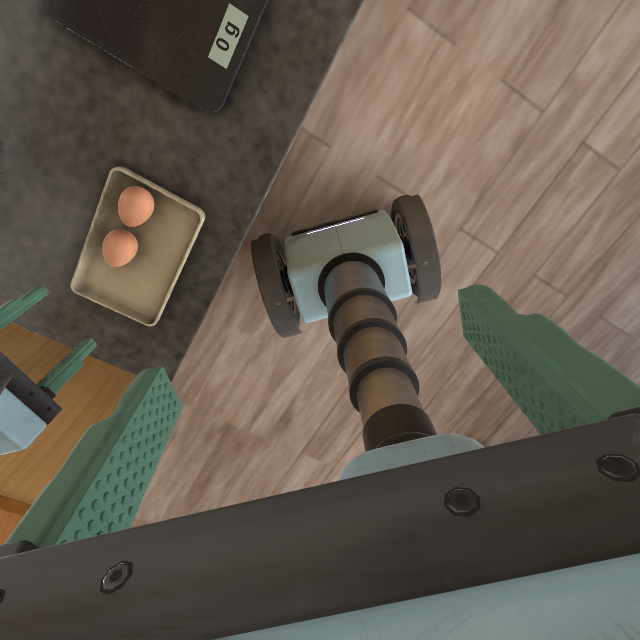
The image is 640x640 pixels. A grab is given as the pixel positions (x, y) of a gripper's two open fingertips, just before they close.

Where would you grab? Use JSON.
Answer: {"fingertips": [[107, 224], [139, 264]]}

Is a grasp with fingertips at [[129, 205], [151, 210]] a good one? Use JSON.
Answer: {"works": false, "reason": "too_narrow"}

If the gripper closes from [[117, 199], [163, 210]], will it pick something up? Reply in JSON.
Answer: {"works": true}

